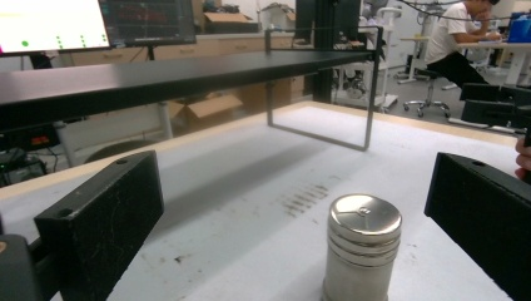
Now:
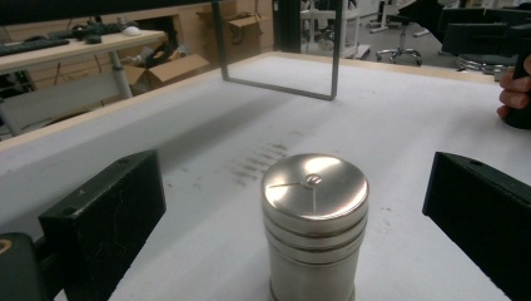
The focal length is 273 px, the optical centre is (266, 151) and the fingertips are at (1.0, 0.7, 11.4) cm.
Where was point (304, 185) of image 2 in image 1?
[359, 213]
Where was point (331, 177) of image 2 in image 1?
[376, 210]
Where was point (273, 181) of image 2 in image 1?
[337, 209]
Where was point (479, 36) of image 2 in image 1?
[491, 112]
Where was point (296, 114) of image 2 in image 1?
[333, 161]
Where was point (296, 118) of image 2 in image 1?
[334, 164]
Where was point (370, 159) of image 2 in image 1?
[399, 204]
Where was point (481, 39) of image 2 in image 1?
[493, 114]
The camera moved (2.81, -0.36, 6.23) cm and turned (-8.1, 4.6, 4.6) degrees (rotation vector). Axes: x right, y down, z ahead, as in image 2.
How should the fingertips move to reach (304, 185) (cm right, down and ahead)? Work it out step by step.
In image 1: (359, 213)
Lens distortion: small
Without the rotation = (359, 213) rotated by (8.1, -4.6, -4.6) degrees = (337, 166)
Disparity in x = 337 - 304 = 33 px
Pixels from centre = 337 - 266 = 71 px
Depth = (focal length * move right - pixels from centre * move ahead) / disparity = (273 * 2.81 - 71 * 6.23) / 33 = (767.13 - 442.33) / 33 = 324.8 / 33 = 9.8 cm
Right of the camera = (x - centre x) * depth / focal length = (304 - 266) * 9.8 / 273 = 1.4 cm
Down from the camera = (y - centre y) * depth / focal length = (185 - 151) * 9.8 / 273 = 1.2 cm
From the fingertips = (right, down, depth) - fingertips = (1.4, 1.2, 9.8) - (1.0, 0.7, 11.4) = (0.4, 0.5, -1.6) cm
Would closing now pinch that exact spot? yes
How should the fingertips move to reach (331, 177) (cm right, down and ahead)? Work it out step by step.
In image 1: (376, 210)
Lens distortion: small, but the point shifts too little to triangulate reliably
Depth by eye ≈ 10.5 cm
Right of the camera = (x - centre x) * depth / focal length = (331 - 266) * 10.5 / 273 = 2.5 cm
Down from the camera = (y - centre y) * depth / focal length = (177 - 151) * 10.5 / 273 = 1.0 cm
From the fingertips = (right, down, depth) - fingertips = (2.5, 1.0, 10.5) - (1.0, 0.7, 11.4) = (1.5, 0.3, -0.9) cm
Would closing now pinch that exact spot? yes
